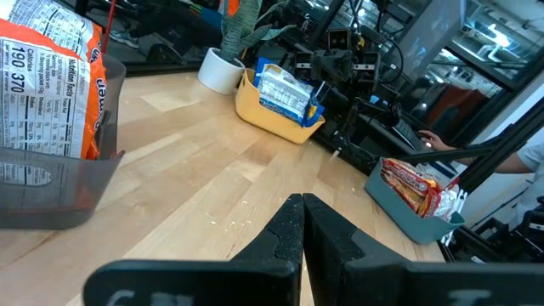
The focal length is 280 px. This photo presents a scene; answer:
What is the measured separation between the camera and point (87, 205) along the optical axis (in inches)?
9.04

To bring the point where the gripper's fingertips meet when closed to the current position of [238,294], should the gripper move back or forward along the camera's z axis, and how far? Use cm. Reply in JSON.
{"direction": "back", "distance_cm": 7.3}

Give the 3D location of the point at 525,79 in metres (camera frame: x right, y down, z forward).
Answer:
(2.967, -0.907, 3.217)

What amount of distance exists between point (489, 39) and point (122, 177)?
15.167 feet

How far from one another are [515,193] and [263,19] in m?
3.732

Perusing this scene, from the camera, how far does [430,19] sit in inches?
41.23

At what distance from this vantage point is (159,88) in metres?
0.513

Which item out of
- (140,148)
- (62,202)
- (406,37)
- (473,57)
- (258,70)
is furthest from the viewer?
(473,57)

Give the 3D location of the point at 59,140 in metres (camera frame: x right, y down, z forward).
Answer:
(-0.157, -0.011, 0.200)

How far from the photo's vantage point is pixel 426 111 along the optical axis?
373.6 centimetres

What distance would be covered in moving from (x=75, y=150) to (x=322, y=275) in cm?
21.6

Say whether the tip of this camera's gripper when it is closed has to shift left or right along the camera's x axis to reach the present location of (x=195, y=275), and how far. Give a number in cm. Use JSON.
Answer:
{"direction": "left", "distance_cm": 2.0}

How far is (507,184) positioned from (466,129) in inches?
30.61

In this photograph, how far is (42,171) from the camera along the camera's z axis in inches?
7.40

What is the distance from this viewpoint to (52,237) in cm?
21.3

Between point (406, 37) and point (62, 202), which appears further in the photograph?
point (406, 37)

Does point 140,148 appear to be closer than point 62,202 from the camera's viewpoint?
No

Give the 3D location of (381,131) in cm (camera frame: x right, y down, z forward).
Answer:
(43.5, -10.2, 112.0)

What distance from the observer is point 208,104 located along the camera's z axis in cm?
57.8

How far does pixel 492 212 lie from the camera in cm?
316.1

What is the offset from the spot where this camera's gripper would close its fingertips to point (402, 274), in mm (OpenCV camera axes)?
(7, -3, -73)

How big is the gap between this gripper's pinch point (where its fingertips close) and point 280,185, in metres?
0.358

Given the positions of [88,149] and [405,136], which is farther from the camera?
[405,136]

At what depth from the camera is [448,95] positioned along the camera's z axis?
360.8 cm

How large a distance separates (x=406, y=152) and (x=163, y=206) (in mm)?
1002

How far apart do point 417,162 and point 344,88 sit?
27.1 cm

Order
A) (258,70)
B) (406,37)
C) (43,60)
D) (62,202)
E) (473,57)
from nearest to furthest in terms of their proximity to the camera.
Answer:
(43,60)
(62,202)
(258,70)
(406,37)
(473,57)
